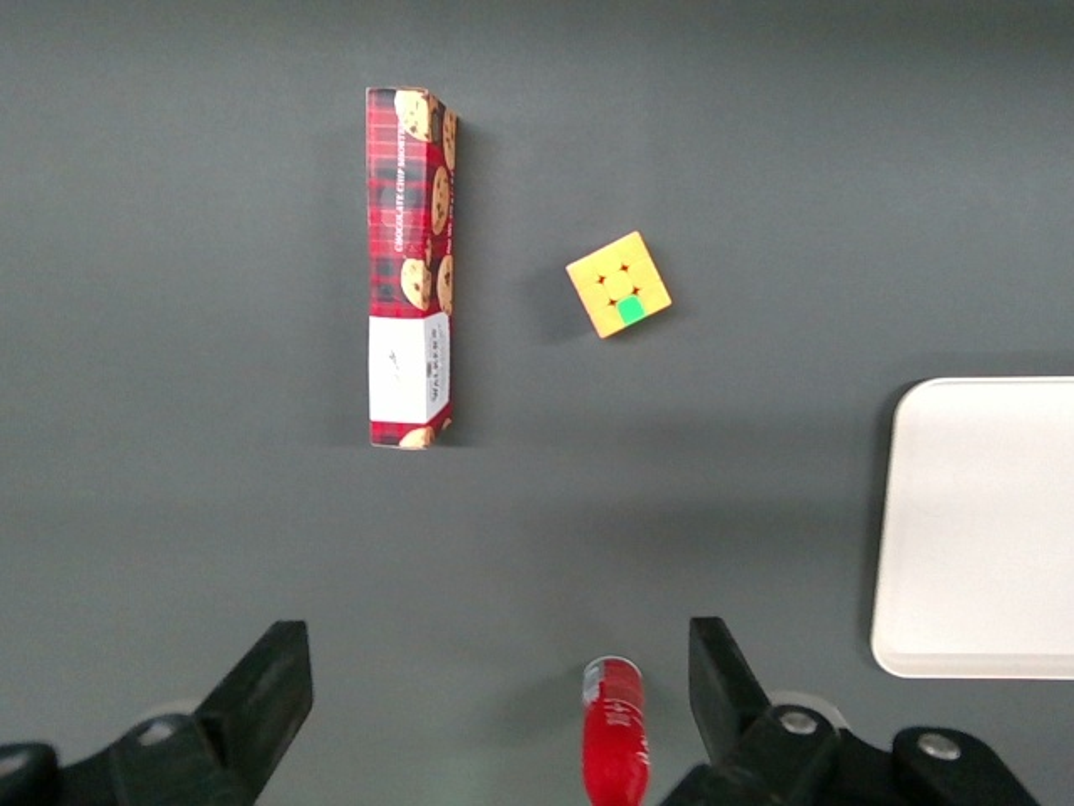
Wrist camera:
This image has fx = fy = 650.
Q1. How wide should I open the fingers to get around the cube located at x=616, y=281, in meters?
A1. I'd say 0.057 meters.

